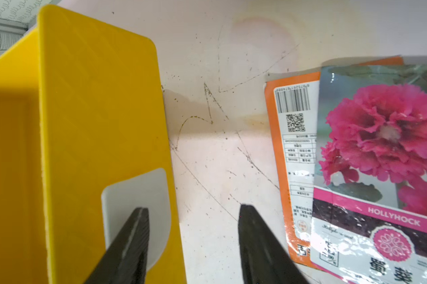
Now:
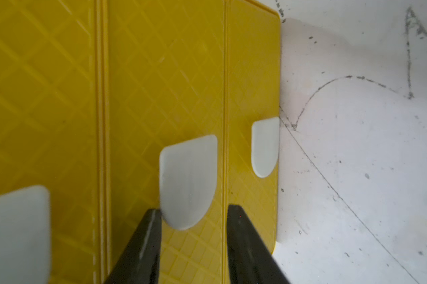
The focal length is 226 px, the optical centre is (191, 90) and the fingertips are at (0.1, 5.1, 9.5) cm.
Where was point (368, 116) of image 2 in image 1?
[201, 135]
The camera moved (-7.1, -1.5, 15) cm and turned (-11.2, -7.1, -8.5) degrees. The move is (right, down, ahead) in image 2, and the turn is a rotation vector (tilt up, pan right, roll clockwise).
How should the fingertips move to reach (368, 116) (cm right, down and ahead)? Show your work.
Match in image 1: (201, 135)
Lens distortion: small
Corrected for the turn = (201, 135) rotated by (11.2, 7.1, 8.5) degrees = (225, 94)
Disparity in x = 225 - 368 = -143 px
Pixels from centre = 225 - 191 = 34 px
Depth = (focal length × move right - pixels from centre × move ahead) / disparity = (226 × (-7.1) - 34 × 15) / (-143) = (-1604.6 - 510) / (-143) = -2114.6 / (-143) = 14.8 cm
Right of the camera = (x - centre x) × depth / focal length = (368 - 191) × 14.8 / 226 = 11.6 cm
Down from the camera = (y - centre y) × depth / focal length = (116 - 90) × 14.8 / 226 = 1.7 cm
Offset = (right, down, depth) - fingertips = (11.6, 1.7, 14.8) - (0.1, 5.1, 9.5) = (11.5, -3.4, 5.3) cm
Between the fingers? no
